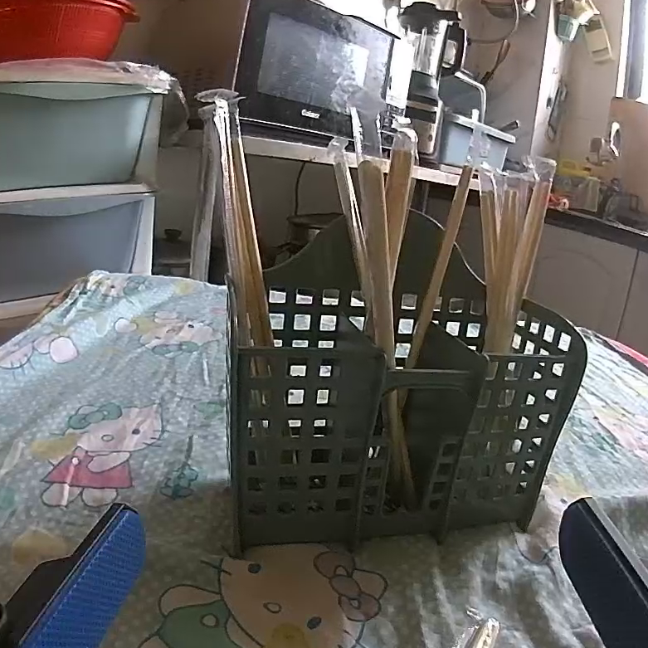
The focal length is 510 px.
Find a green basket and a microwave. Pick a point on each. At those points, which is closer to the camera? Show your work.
Green basket: pixel (310, 448), depth ≈ 22.1 cm
Microwave: pixel (296, 59), depth ≈ 77.1 cm
Depths: 22.1 < 77.1
Answer: green basket
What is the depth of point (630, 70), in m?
1.65
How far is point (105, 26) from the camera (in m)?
0.56
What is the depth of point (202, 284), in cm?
64.5
